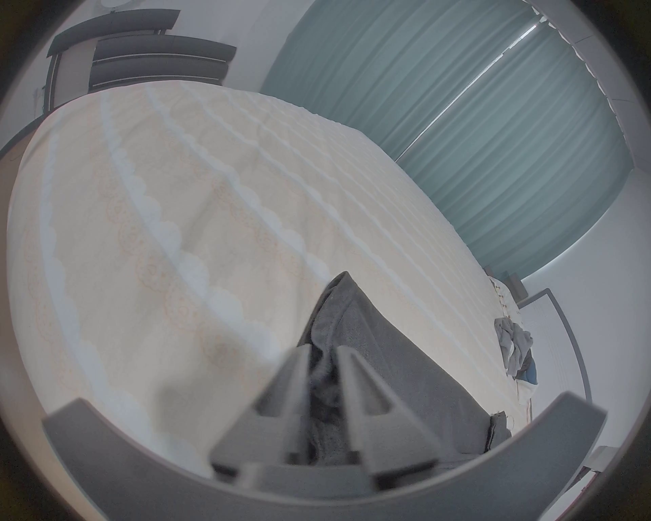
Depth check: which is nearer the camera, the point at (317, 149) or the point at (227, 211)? It looks like the point at (227, 211) is nearer.
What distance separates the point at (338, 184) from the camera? Its depth is about 0.258 metres.
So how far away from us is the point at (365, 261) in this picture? The camera is 0.189 metres from the point at (365, 261).
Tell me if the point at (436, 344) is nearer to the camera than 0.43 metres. Yep
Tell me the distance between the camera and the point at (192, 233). Roughly 0.097 metres.
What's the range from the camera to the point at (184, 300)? Roughly 0.077 metres from the viewpoint.
